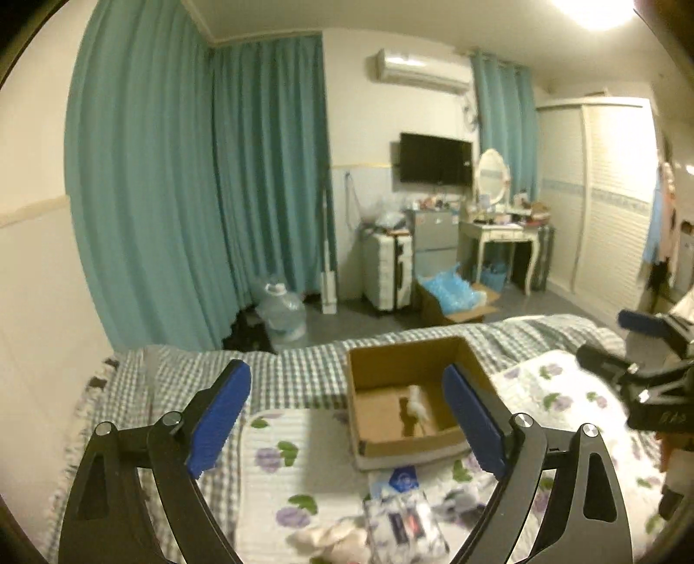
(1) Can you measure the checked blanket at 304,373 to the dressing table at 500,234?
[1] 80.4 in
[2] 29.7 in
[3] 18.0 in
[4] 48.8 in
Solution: 1
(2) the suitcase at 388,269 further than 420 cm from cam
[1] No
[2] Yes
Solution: 1
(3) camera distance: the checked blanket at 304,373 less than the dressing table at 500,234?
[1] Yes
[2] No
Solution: 1
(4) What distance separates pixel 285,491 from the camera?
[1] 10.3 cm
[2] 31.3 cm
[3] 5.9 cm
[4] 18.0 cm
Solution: 2
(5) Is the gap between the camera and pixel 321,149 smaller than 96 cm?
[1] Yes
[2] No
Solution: 2
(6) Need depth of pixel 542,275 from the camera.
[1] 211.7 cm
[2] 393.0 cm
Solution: 1
